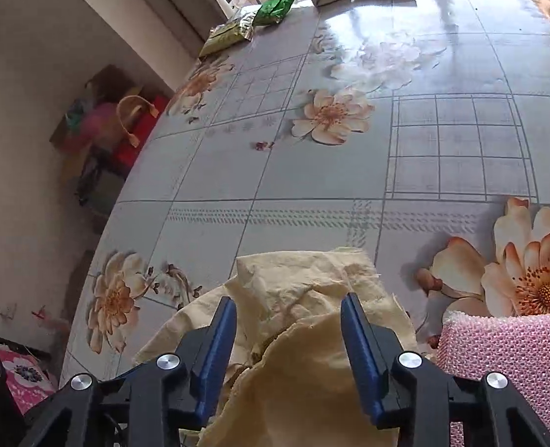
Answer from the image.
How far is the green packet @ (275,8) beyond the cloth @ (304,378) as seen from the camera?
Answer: 25.8 cm
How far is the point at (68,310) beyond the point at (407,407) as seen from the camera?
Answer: 122.8 cm
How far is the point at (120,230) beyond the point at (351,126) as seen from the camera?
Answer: 9.4 cm
